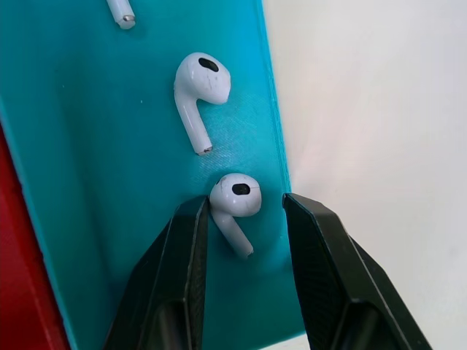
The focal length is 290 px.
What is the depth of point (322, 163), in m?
0.128
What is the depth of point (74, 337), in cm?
7.1
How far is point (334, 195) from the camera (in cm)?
13.1
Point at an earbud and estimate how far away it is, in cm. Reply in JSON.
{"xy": [235, 200], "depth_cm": 9.4}
